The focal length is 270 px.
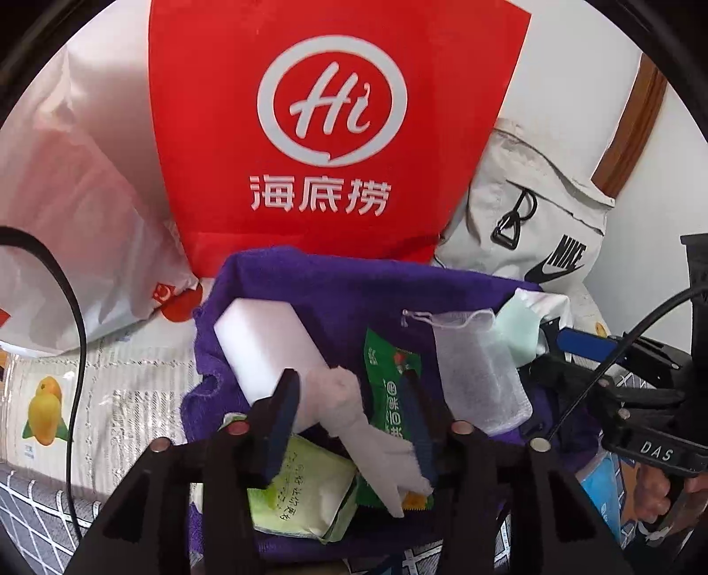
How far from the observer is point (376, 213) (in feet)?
0.634

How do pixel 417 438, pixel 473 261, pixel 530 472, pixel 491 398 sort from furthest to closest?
1. pixel 473 261
2. pixel 491 398
3. pixel 417 438
4. pixel 530 472

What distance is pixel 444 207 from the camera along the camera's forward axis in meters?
0.198

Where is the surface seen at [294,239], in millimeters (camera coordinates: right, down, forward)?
(-42, -52, 204)

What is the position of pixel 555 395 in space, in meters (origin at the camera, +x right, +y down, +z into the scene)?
(0.213, 0.091, 0.211)

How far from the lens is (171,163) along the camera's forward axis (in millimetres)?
132

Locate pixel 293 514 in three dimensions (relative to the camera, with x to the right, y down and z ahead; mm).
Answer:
(-26, 95, 97)

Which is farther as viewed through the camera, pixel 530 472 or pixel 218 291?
pixel 218 291

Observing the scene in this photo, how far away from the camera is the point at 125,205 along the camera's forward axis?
0.138m

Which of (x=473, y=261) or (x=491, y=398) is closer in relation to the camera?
(x=491, y=398)

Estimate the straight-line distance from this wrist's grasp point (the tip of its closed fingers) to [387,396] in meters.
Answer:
0.051

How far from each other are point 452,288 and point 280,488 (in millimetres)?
219

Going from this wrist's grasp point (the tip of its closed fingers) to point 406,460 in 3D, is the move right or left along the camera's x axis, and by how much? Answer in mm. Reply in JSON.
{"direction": "right", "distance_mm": 30}

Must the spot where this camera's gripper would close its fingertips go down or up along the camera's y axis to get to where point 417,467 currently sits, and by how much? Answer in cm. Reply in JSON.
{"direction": "down", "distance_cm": 5.1}

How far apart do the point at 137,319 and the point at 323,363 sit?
6.21 inches

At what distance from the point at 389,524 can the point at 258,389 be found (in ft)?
0.347

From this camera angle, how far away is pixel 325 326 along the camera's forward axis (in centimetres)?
21.2

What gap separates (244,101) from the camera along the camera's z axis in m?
0.111

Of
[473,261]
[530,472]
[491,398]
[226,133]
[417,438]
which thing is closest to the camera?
[530,472]

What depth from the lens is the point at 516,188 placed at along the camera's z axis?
8.29 inches

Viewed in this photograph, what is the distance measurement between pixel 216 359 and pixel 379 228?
150 mm

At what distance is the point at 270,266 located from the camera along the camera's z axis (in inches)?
7.96

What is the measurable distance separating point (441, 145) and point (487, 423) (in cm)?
20.5

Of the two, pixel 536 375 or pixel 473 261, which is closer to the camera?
pixel 536 375

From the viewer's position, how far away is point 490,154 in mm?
200

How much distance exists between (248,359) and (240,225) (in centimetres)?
10.5

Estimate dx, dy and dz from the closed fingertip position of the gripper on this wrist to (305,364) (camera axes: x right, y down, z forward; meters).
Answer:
(-0.024, -0.002, 0.020)
